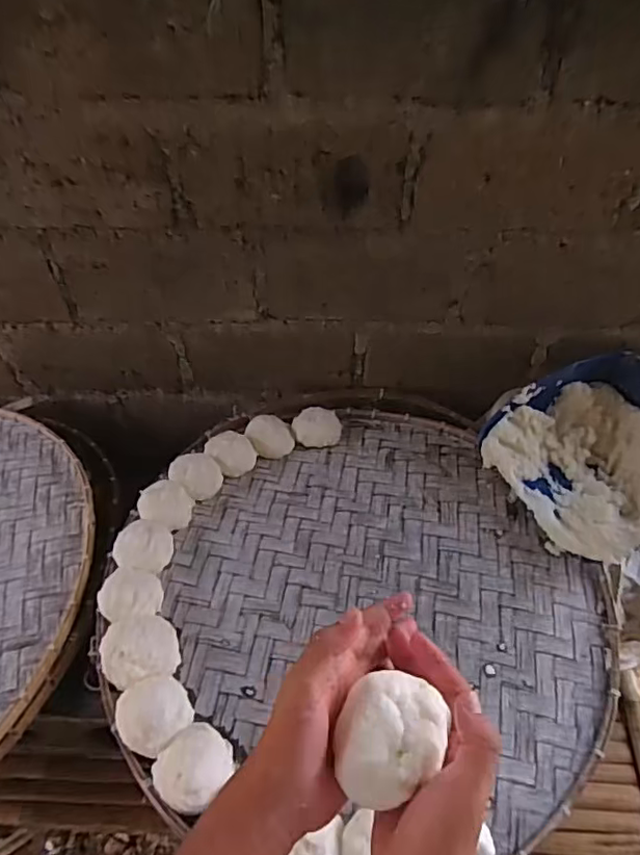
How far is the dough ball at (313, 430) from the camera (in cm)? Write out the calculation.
Opposite edges: (290, 427), (342, 427)
Actual span ≈ 9.4 cm
Span in pixels = 342 − 290 = 52 px
Focal length ≈ 590 px
Distance from the camera = focal length × actual span ÷ span in pixels = 590 × 9.4 ÷ 52 = 106.7 cm
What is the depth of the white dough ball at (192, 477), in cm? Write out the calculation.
Opposite edges: (177, 457), (218, 492)
Actual span ≈ 8.9 cm
Span in pixels = √((218 − 177)² + (492 − 457)²) = 54 px
Distance from the camera = focal length × actual span ÷ span in pixels = 590 × 8.9 ÷ 54 = 97.2 cm
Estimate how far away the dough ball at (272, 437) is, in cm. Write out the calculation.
Opposite edges: (246, 437), (293, 437)
Actual span ≈ 8.5 cm
Span in pixels = 293 − 246 = 47 px
Distance from the camera = focal length × actual span ÷ span in pixels = 590 × 8.5 ÷ 47 = 106.7 cm
